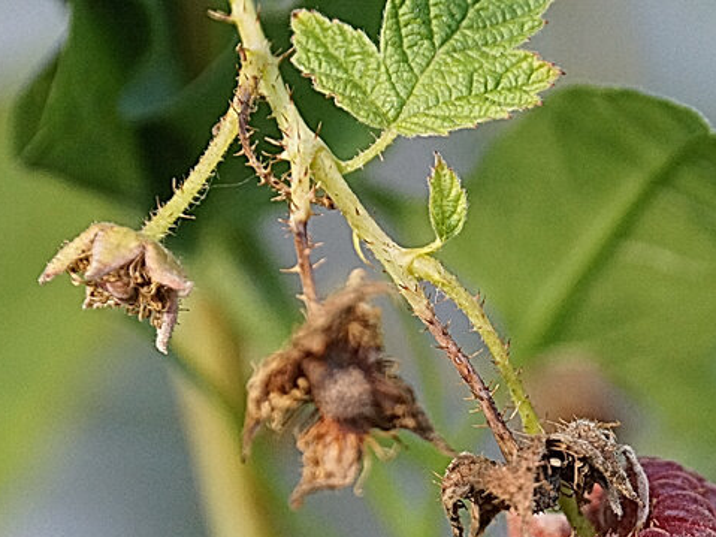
the camera and the dried brown calyx seen at [334, 394] more than 26 cm apart? True or false?
False.
Please compute the straight-line distance between the spot at pixel [316, 422] and the spot at pixel [332, 389]. Tell me briefly.
Going straight from the spot at pixel [316, 422] to the spot at pixel [332, 389] covers 0.3 cm.
i need the depth for the spot at pixel [316, 422]
Tell me briefly.
The distance from the camera to the spot at pixel [316, 422] is 15.5 cm.
